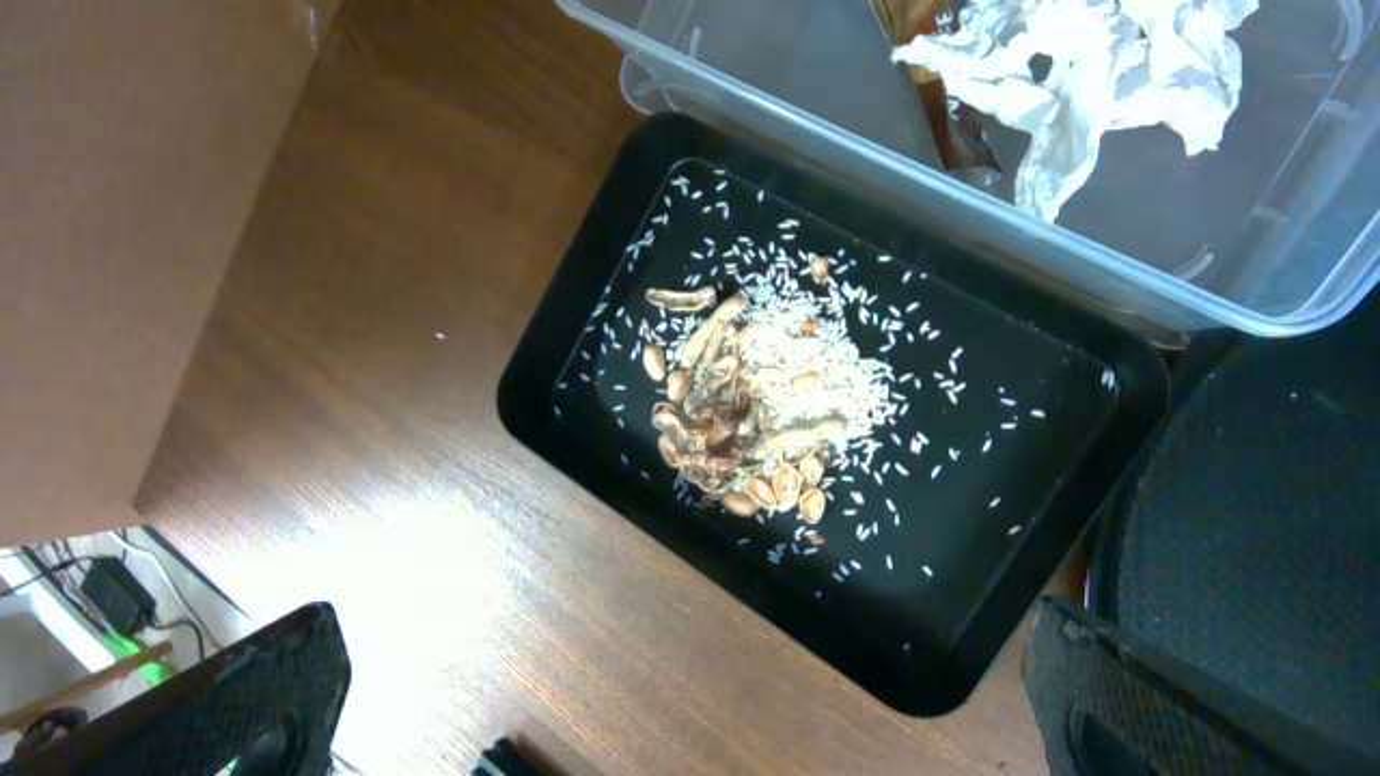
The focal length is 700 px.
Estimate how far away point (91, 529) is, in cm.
51.2
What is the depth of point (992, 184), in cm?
32.9
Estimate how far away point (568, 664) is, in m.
0.405
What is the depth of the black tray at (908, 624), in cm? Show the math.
Real size ≈ 28.1 cm
Edges: (556, 279), (1066, 550)
Size in pixels = √((1066 - 556)² + (550 - 279)²) = 578 px
Depth = focal length · real size / size in pixels = 700 · 28.1 / 578 = 34.0 cm
